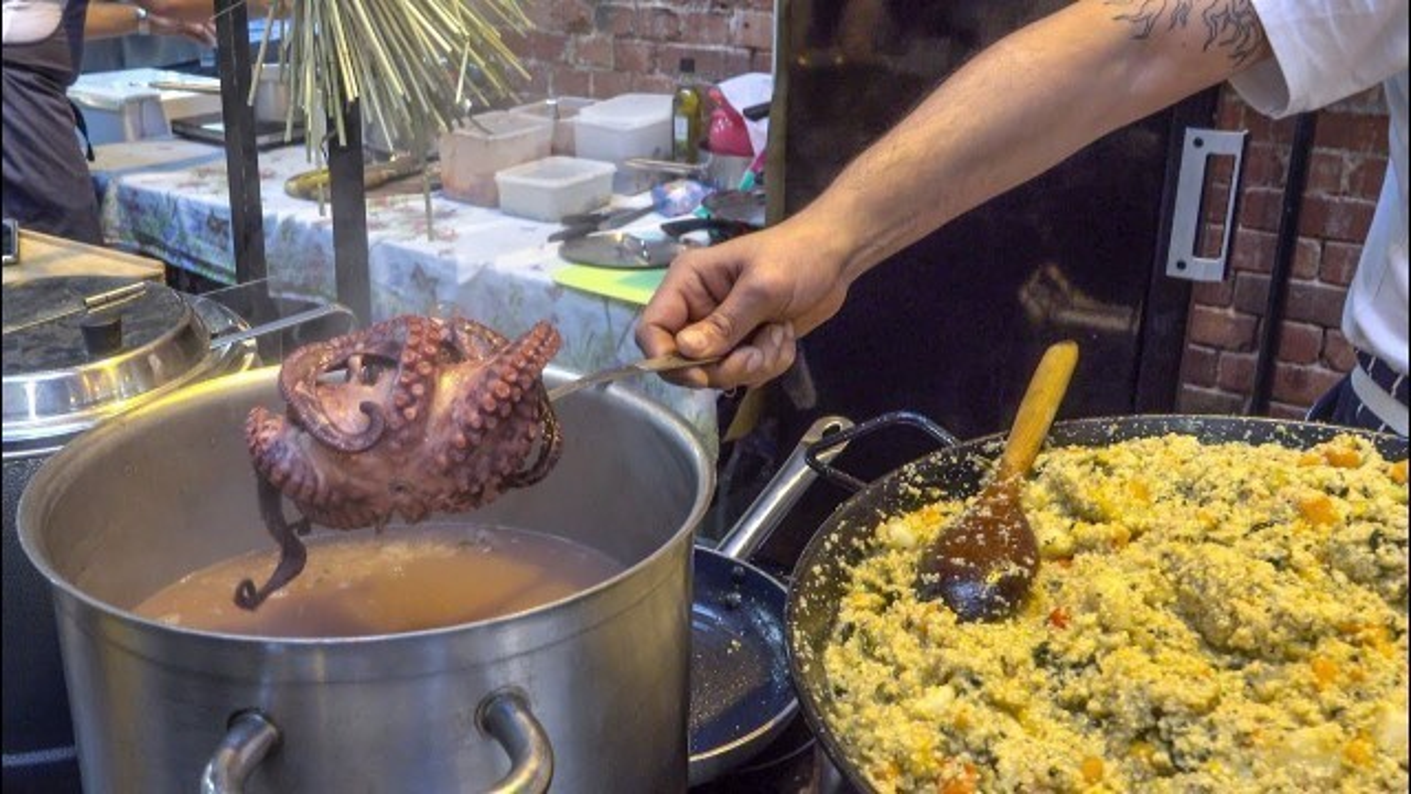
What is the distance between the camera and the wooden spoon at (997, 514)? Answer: about 151.0 cm
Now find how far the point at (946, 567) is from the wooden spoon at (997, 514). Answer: about 5.9 cm
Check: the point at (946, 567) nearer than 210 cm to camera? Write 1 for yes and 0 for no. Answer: 1
